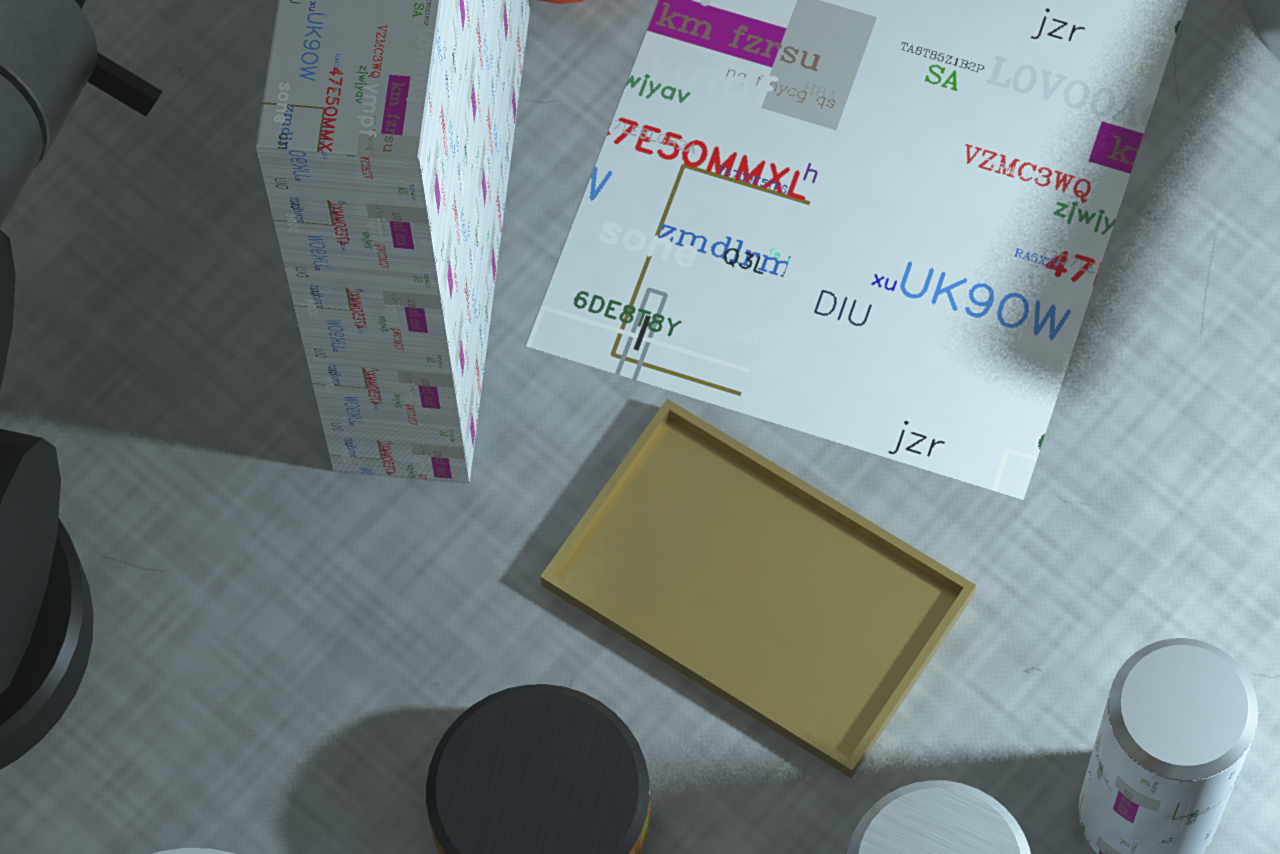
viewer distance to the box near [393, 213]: 136 cm
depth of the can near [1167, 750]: 141 cm
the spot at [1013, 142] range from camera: 165 cm
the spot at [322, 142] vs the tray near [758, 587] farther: The tray near [758, 587]
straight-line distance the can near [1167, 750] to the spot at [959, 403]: 24 cm
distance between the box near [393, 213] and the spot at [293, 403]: 26 cm
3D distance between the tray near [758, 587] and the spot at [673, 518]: 4 cm
